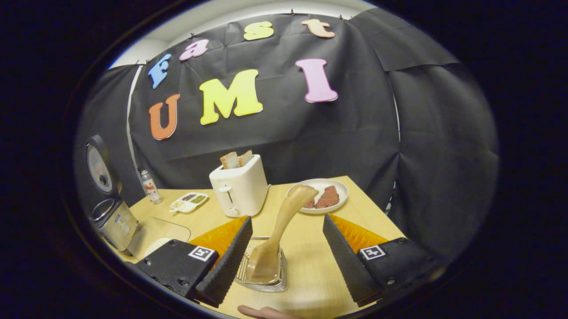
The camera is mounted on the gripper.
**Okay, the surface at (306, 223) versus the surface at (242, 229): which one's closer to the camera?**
the surface at (242, 229)

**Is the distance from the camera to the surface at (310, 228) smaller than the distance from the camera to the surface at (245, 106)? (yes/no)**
yes

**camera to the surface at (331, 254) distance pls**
22.5 cm

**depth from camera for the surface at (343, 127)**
63.7 cm

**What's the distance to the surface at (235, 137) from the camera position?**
66.6 cm

